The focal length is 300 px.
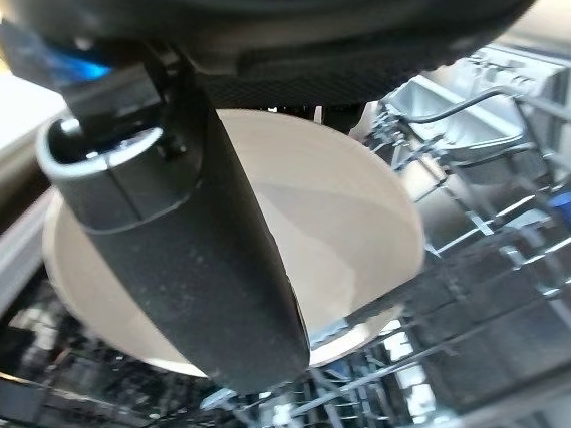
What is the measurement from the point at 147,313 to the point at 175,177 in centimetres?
3.7

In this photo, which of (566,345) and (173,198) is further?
(566,345)

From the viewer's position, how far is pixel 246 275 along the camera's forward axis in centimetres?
7.0

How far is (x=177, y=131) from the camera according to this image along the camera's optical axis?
50 millimetres

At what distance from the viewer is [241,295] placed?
0.234 ft

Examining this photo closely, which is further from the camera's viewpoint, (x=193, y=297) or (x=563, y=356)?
(x=563, y=356)

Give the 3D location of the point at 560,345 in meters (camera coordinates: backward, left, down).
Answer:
(-0.199, -0.178, 0.086)

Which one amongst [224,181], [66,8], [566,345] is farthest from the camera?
[566,345]

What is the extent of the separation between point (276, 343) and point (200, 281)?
40 mm

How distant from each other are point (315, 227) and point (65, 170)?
0.153m

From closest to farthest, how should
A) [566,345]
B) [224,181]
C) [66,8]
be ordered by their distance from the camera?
[66,8], [224,181], [566,345]

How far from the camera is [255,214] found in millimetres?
72

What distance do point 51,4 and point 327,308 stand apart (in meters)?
0.206

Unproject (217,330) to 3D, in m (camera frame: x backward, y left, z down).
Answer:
(-0.075, 0.017, 0.030)

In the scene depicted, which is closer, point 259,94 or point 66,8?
point 66,8

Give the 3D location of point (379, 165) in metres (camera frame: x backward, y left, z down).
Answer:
(-0.156, -0.047, -0.024)

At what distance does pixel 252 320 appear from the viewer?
0.079m

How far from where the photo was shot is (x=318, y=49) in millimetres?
50

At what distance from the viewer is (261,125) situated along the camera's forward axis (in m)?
0.139

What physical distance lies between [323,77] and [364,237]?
0.140 meters

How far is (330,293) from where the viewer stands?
209mm

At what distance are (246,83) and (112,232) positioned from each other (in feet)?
0.138

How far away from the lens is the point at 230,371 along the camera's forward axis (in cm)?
9.1
